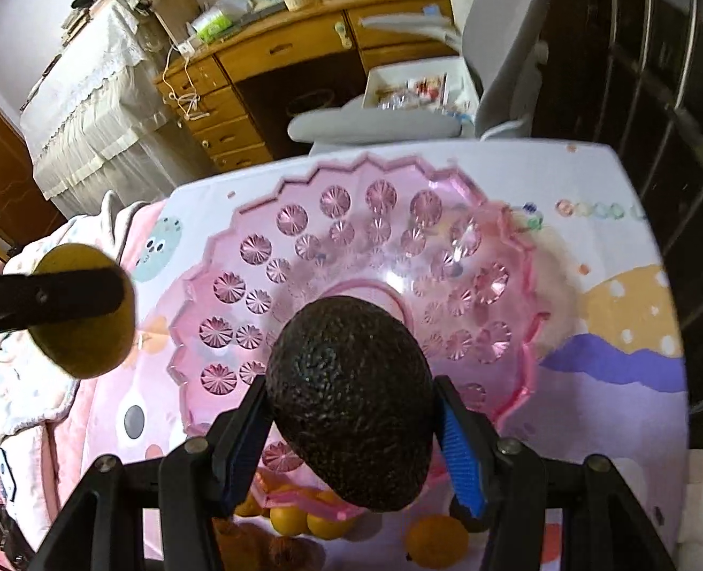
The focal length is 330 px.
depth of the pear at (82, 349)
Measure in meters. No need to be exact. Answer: 0.10 m
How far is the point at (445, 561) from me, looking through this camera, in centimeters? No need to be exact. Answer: 14 cm
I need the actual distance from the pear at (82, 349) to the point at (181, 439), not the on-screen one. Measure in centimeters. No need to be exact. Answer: 22 cm
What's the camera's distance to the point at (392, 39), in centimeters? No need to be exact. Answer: 80 cm
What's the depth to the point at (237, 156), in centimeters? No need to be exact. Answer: 136 cm
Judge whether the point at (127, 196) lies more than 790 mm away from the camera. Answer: yes
